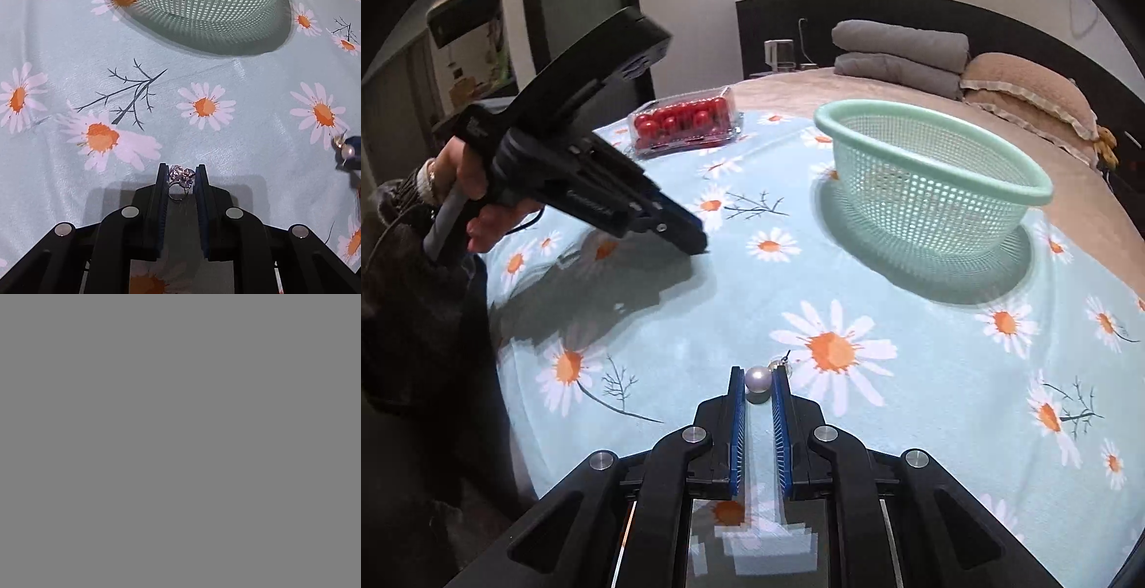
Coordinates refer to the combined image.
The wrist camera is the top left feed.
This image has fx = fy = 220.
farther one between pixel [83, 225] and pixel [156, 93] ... Pixel [156, 93].
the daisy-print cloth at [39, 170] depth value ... 0.120m.
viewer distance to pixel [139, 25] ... 0.158m.
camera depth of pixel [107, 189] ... 0.124m.
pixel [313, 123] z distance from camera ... 0.152m.
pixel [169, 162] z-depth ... 0.134m.
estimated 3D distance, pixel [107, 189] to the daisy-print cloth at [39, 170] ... 0.049m.
